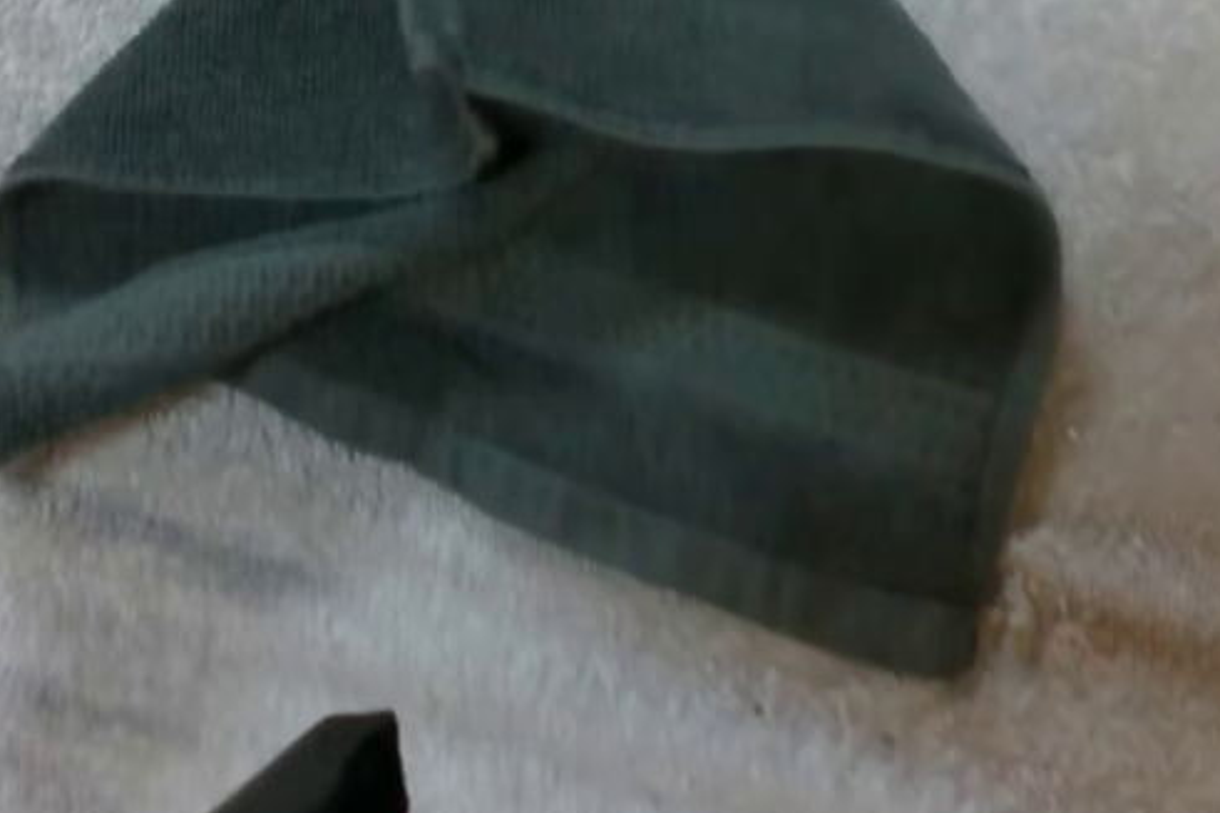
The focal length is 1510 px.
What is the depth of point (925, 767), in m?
0.385
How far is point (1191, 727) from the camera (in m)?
0.383
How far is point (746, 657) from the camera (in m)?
0.389
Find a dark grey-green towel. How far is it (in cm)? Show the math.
Location: (540, 162)
Endpoints: (101, 72), (1056, 249)
Size in pixels = sqrt((1056 - 101)^2 + (249 - 72)^2) = 971 px
True size ≈ 25.8 cm
Distance from the camera = focal length * true size / size in pixels = 1510 * 25.8 / 971 = 40.1 cm
